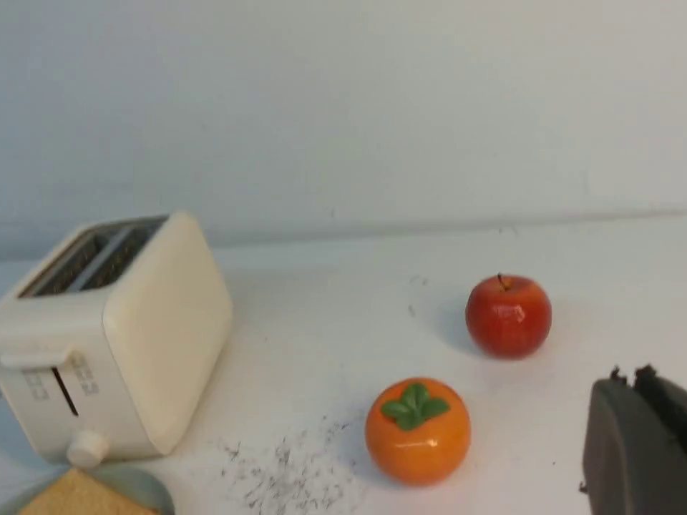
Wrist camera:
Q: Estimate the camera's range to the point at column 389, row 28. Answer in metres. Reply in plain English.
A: It's about 0.770 m away.
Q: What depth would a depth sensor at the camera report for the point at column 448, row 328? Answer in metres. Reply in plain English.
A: Around 0.683 m.
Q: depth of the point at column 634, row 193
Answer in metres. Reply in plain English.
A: It's 0.796 m away.
